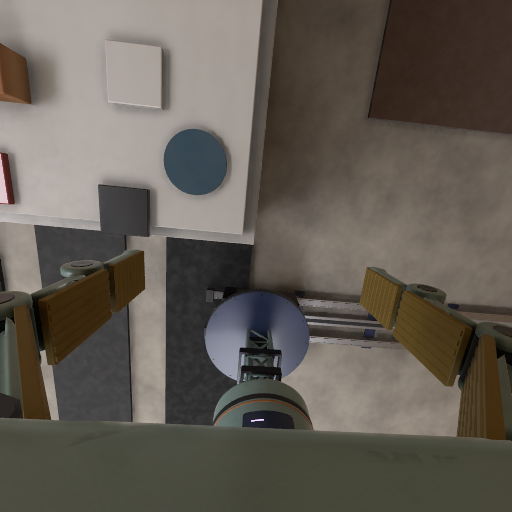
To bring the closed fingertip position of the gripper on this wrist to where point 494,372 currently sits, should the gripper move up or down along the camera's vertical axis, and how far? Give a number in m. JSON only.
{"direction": "down", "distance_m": 0.021}

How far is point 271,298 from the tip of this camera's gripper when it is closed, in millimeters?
915

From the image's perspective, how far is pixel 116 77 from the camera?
32.2 cm

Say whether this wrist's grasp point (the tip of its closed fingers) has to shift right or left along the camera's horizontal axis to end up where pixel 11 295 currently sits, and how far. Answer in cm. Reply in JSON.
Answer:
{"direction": "left", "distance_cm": 10.1}

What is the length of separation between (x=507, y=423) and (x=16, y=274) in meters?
1.834

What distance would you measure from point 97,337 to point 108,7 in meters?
1.501

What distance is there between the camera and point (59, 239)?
1.240 metres

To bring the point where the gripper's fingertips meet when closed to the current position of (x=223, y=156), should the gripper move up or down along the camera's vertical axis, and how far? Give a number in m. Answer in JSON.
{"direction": "up", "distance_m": 0.160}

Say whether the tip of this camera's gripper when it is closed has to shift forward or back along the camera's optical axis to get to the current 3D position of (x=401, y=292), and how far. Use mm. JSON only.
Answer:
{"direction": "back", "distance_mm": 40}

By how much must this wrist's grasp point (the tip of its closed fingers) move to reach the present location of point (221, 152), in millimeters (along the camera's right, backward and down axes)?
(-49, -152, -165)

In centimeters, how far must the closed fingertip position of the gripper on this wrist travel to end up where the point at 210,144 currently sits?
23.9

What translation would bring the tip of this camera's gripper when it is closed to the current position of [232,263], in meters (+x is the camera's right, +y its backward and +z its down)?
(-0.123, -1.092, 0.022)

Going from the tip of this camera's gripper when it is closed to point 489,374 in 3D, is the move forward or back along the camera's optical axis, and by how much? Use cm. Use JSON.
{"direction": "back", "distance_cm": 12.0}

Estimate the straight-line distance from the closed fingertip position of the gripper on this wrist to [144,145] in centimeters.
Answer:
28.3

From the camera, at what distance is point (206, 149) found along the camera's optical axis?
1.147ft

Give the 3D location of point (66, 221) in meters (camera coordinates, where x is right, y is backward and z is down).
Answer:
(-0.310, -0.402, -0.057)

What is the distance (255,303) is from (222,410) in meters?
0.488

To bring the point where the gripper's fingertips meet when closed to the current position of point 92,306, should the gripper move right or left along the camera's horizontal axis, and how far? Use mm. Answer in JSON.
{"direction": "left", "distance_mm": 88}

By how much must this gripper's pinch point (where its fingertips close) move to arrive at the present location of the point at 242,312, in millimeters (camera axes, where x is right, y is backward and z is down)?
(-61, -910, 238)

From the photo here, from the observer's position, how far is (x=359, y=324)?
1399 millimetres
